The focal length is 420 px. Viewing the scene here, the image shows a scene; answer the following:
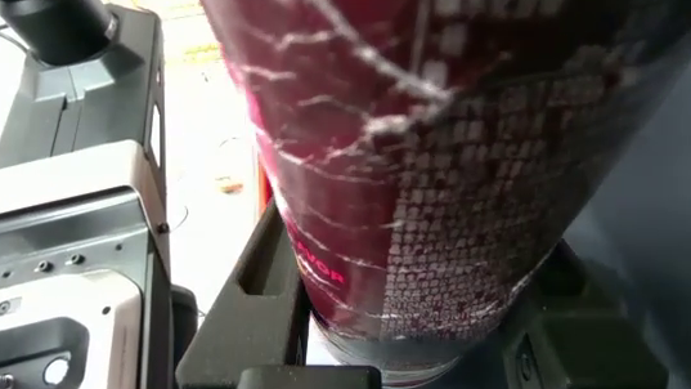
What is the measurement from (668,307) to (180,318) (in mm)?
343

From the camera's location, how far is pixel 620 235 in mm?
174

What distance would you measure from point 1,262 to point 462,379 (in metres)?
0.382

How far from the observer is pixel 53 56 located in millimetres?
412

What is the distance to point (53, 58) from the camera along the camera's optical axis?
415 millimetres

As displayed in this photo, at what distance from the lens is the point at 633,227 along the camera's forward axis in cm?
17.5

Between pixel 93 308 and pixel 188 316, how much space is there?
0.081 m

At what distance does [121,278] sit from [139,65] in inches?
8.62

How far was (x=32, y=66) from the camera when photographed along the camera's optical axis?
42.9 cm

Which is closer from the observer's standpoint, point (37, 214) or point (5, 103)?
point (37, 214)

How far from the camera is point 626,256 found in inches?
6.66

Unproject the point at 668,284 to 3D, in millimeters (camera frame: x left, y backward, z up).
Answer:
(-130, -162, -36)

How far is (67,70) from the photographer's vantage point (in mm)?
420

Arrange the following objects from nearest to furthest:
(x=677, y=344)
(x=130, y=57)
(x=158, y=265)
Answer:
(x=677, y=344)
(x=158, y=265)
(x=130, y=57)

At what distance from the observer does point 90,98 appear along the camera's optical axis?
1.350 ft

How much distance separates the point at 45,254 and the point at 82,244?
0.101 ft

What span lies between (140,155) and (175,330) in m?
0.153

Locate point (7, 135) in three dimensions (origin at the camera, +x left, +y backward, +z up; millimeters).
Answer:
(312, -401, 55)

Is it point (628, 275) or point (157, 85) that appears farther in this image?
point (157, 85)

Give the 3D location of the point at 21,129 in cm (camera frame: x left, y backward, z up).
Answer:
(30.1, -40.2, 6.1)

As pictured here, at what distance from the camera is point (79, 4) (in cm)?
39.6

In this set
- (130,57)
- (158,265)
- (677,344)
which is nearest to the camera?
(677,344)

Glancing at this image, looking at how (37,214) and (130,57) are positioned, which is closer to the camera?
(37,214)
